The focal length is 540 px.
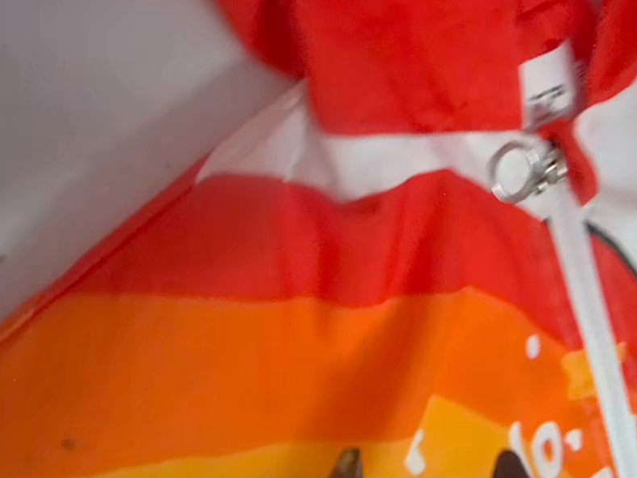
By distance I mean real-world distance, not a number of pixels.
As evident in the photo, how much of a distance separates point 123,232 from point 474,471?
142 millimetres

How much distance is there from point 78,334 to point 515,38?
15.8 cm

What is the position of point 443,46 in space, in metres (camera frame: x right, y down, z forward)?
(0.041, -0.059, 0.167)

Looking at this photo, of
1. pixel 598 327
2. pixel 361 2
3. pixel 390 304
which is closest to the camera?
pixel 361 2

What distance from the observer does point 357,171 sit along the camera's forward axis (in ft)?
0.56

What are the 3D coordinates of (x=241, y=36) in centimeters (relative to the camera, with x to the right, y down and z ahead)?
(-2.2, -5.7, 16.3)

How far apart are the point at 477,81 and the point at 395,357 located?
91mm

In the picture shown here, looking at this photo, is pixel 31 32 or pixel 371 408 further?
pixel 371 408

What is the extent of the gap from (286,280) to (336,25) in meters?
0.07

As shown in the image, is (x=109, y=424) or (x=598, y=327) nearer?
(x=109, y=424)

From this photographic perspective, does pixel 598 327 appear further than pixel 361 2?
Yes

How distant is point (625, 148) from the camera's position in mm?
203

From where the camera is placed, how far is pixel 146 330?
161mm

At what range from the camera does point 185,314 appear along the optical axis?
16.3 centimetres

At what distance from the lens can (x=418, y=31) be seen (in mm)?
163

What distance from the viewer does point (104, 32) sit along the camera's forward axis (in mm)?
160

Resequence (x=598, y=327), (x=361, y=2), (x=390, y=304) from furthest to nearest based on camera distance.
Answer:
(x=598, y=327) > (x=390, y=304) > (x=361, y=2)

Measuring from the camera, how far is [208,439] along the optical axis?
16.7 cm

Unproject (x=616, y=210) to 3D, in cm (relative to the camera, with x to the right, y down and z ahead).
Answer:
(12.3, -1.1, 20.6)

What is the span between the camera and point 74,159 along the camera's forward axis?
163mm

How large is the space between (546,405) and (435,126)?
0.11 metres

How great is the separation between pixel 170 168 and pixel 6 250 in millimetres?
44

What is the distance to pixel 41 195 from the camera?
16.2cm
